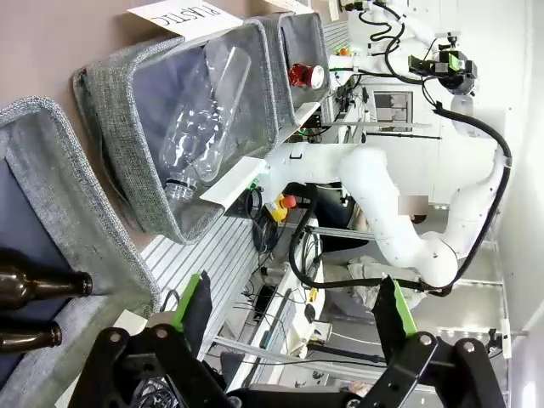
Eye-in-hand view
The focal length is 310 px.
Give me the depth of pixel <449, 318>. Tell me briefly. 258 centimeters or so.
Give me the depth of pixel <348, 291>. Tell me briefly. 263 centimeters or so.
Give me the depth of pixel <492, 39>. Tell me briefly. 213 centimeters or so.
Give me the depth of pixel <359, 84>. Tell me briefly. 239 centimeters or so.
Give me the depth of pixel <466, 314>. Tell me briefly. 255 centimeters or so.
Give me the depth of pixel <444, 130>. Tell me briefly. 285 centimeters or so.
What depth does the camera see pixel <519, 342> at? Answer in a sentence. I'd say 204 centimeters.
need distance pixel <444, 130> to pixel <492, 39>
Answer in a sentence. It comes to 115 centimeters.
